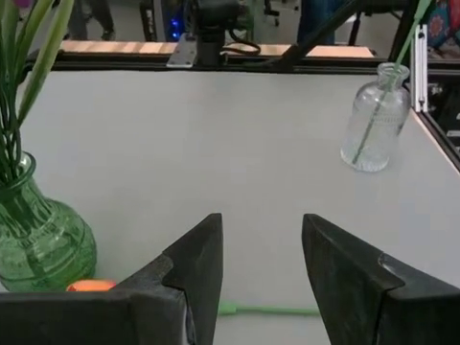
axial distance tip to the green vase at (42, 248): 97 mm.
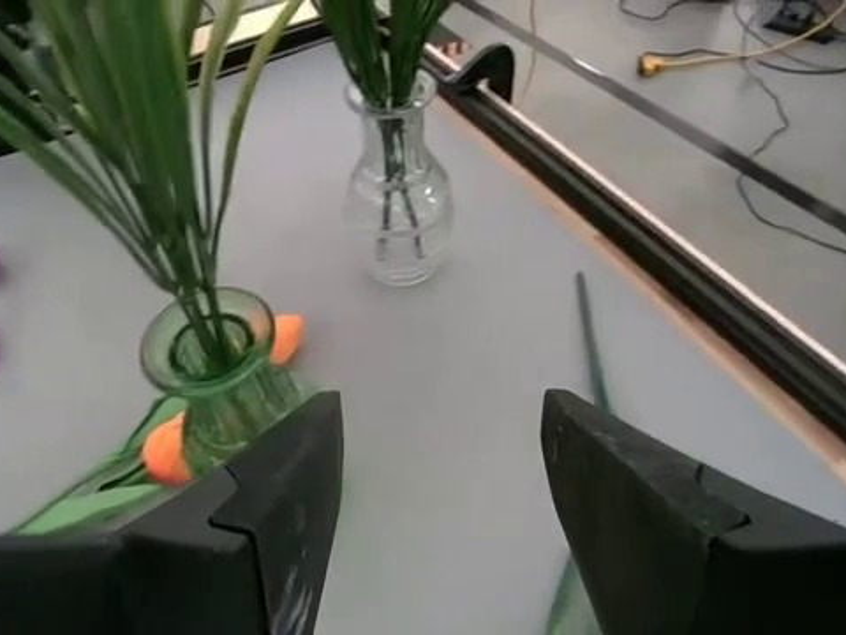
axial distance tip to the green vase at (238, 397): 99 mm.
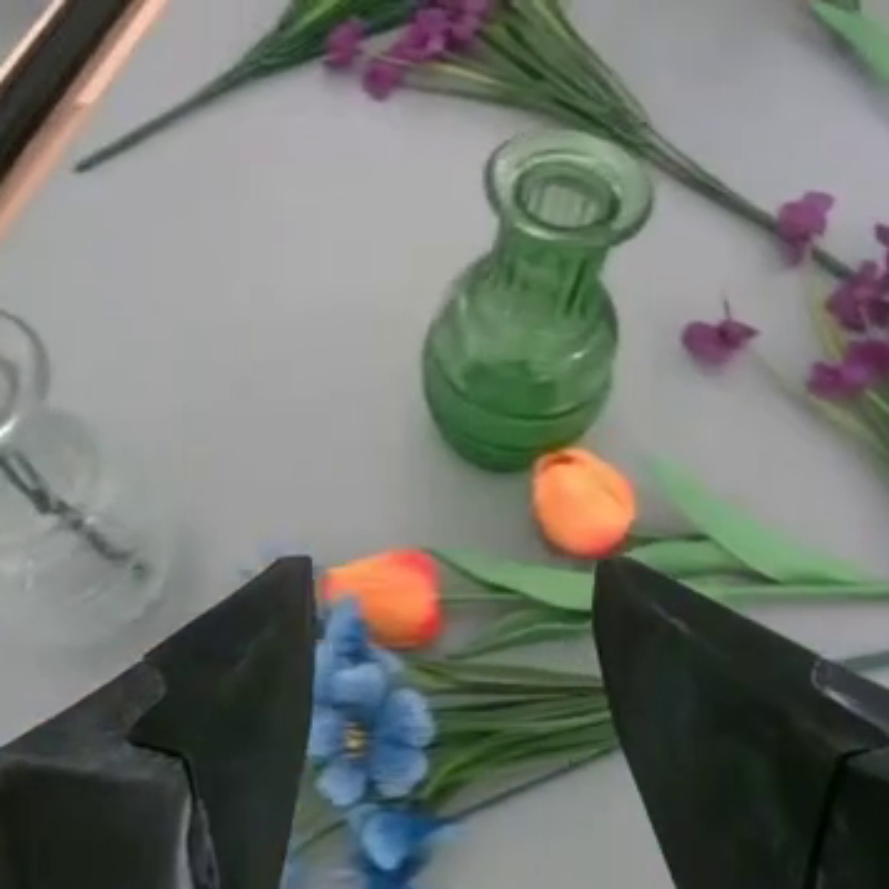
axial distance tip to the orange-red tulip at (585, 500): 182 mm.
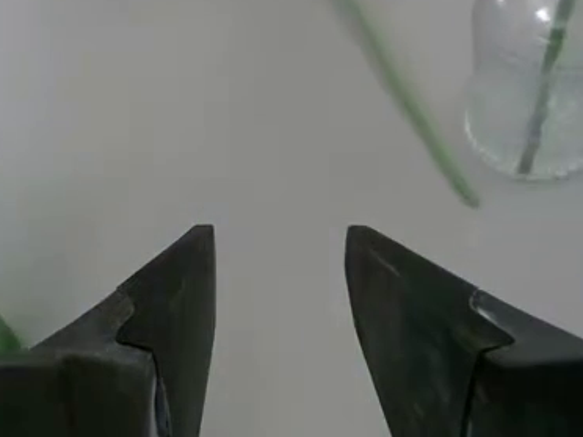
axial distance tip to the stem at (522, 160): 123 mm.
